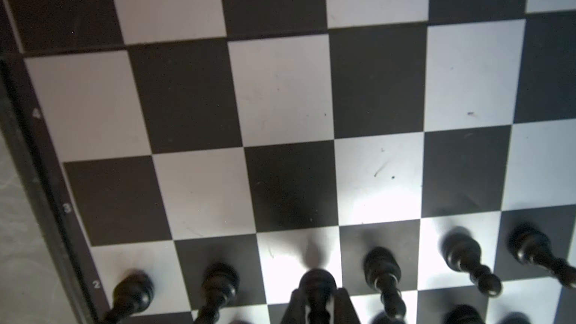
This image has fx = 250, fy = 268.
If the gripper moves left in the camera's view, relative to the black pawn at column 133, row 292 is it heading away from it or toward it?
(A) away from it (B) toward it
B
With the camera held level facing north, which way from centre lies the black pawn, east or west?
(A) east (B) west
B
